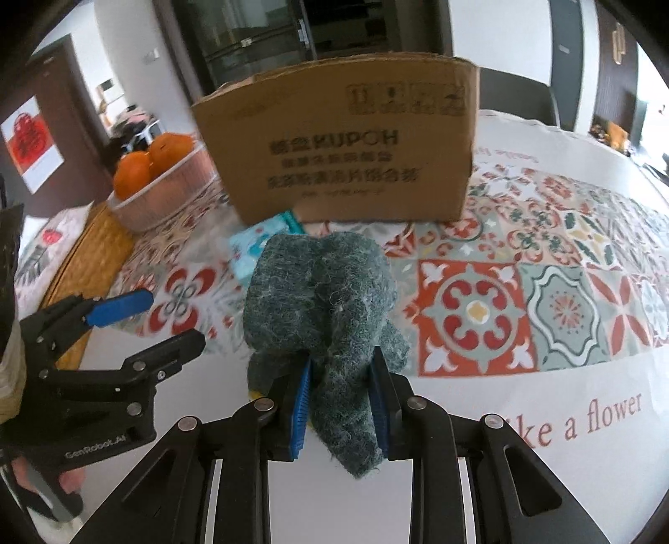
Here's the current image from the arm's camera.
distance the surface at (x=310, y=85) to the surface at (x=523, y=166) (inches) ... 13
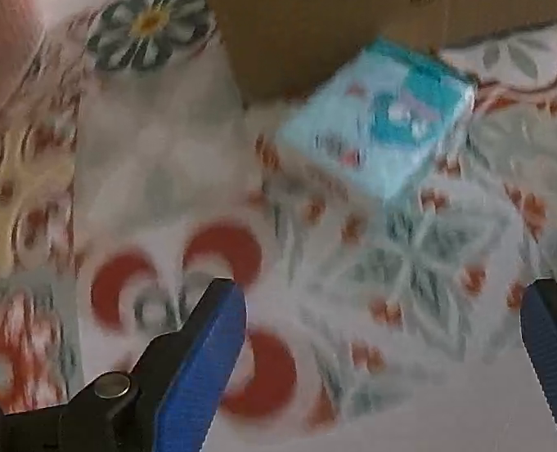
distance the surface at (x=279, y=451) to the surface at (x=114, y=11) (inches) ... 11
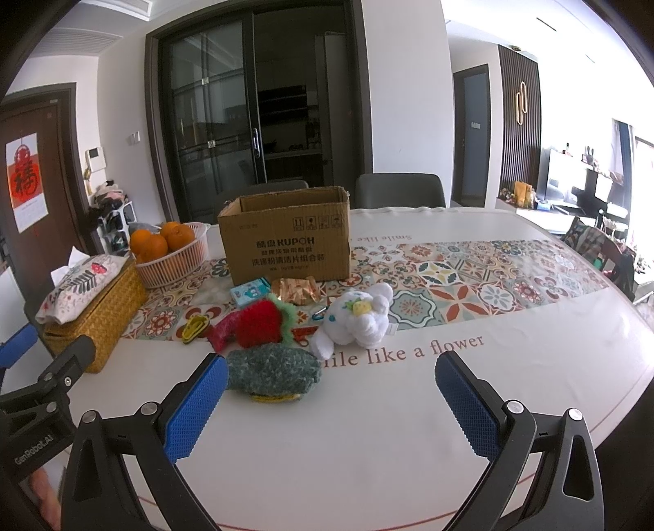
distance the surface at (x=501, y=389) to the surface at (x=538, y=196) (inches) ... 128
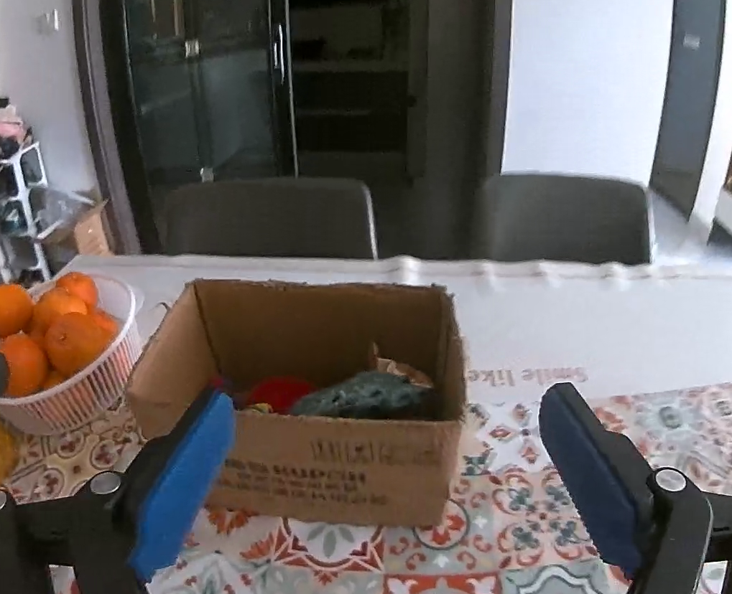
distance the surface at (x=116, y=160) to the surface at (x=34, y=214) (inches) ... 17
